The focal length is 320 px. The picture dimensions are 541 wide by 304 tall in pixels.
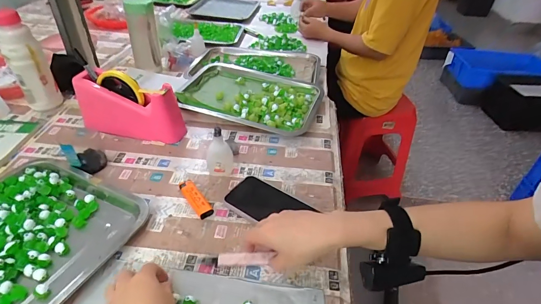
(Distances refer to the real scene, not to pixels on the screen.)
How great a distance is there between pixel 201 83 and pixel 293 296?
56.8 centimetres

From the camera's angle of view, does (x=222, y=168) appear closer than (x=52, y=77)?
Yes

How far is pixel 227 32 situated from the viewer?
1216mm

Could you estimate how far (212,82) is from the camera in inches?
31.67

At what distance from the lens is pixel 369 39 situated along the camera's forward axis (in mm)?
1004

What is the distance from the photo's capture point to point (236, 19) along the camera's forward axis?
1348 mm

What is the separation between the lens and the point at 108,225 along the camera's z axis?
475mm

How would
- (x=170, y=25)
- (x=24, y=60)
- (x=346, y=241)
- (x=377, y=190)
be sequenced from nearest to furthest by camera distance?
(x=346, y=241)
(x=24, y=60)
(x=170, y=25)
(x=377, y=190)

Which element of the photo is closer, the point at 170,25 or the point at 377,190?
the point at 170,25

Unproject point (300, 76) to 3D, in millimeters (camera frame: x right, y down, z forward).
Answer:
(89, -227, 949)

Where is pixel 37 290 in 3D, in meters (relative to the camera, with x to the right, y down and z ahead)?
(-0.278, 0.165, 0.380)

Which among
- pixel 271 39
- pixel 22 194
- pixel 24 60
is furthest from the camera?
pixel 271 39

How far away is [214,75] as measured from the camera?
32.52 inches

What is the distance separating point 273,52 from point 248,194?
675mm

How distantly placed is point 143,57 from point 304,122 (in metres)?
0.523

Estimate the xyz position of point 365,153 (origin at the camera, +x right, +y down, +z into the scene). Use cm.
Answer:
(52.6, 1.0, 176.6)

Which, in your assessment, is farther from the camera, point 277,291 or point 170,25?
point 170,25

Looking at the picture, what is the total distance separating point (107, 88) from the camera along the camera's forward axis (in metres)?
0.622

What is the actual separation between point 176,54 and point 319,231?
0.769 m

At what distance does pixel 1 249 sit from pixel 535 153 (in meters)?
2.666

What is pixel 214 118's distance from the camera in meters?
0.681

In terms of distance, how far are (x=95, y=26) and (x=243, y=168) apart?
102.0 centimetres

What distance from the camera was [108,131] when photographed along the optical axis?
0.631 meters
